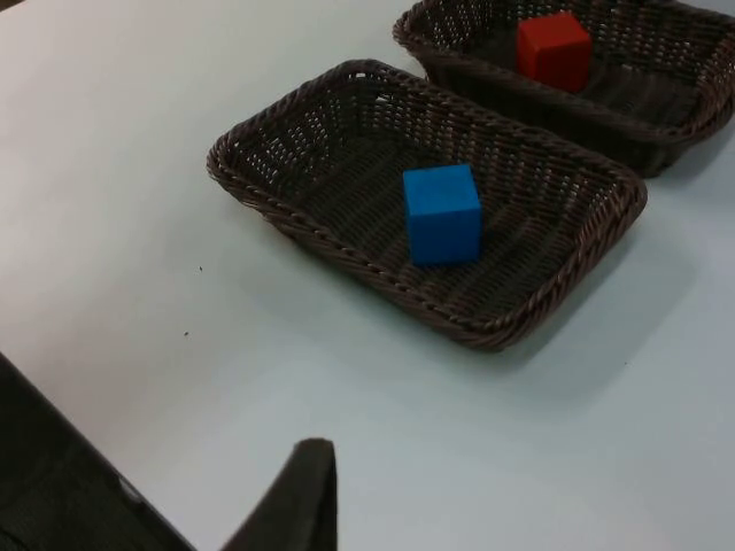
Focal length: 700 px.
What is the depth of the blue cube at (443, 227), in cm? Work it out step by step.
Physical size ≈ 7.1 cm
Edges: (439, 167), (446, 264)
Size in pixels = √((446 − 439)² + (264 − 167)²) = 97 px
Distance from the camera = focal length × physical size / size in pixels = 700 × 7.1 / 97 = 51.2 cm
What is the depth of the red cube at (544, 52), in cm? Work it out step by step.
Physical size ≈ 6.5 cm
Edges: (516, 52), (590, 52)
Size in pixels = 590 − 516 = 74 px
Distance from the camera = focal length × physical size / size in pixels = 700 × 6.5 / 74 = 61.5 cm
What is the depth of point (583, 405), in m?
0.441
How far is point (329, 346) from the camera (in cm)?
48.6
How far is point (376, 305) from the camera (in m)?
0.507
